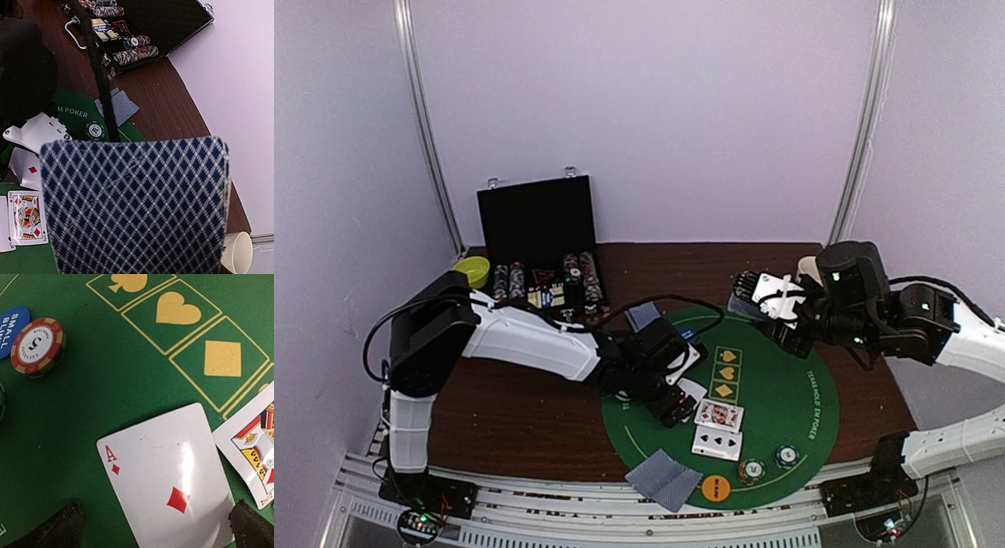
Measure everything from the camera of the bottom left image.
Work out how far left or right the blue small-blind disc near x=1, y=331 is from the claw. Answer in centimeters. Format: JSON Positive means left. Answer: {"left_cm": 12.1}
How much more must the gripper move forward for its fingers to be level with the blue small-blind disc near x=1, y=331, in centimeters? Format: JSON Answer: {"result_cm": 5.9}
